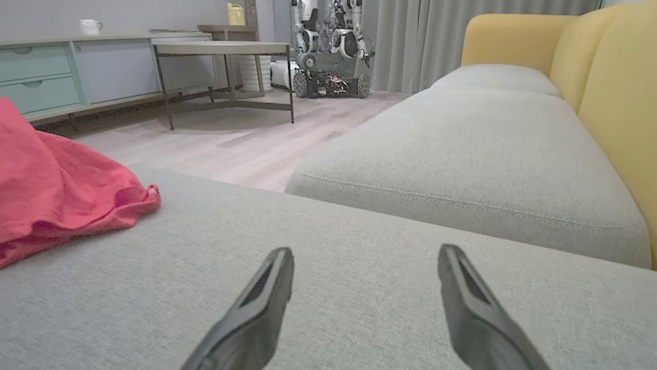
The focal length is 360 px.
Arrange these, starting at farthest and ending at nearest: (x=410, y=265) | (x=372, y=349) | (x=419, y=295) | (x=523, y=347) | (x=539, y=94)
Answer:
(x=539, y=94)
(x=410, y=265)
(x=419, y=295)
(x=372, y=349)
(x=523, y=347)

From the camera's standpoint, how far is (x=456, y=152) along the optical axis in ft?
1.962

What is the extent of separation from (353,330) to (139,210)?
0.261 meters

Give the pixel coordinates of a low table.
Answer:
(223, 50)

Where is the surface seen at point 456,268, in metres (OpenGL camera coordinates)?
(0.033, -0.022, -0.090)

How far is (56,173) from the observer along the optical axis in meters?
0.340

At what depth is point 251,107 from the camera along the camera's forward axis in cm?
254.0

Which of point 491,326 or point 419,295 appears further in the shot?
point 419,295

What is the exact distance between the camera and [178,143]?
1.991 meters

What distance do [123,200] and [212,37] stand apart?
2.869m

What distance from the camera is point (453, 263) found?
0.093 meters

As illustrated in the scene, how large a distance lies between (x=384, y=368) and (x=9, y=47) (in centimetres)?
228.0

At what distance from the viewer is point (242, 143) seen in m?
1.989

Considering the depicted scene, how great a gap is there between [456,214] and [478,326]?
1.478ft

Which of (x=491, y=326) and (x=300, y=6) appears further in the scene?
(x=300, y=6)

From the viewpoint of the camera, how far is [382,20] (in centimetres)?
358.0

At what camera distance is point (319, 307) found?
0.750ft

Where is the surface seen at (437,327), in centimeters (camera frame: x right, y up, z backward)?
(6.6, -8.6, -20.7)
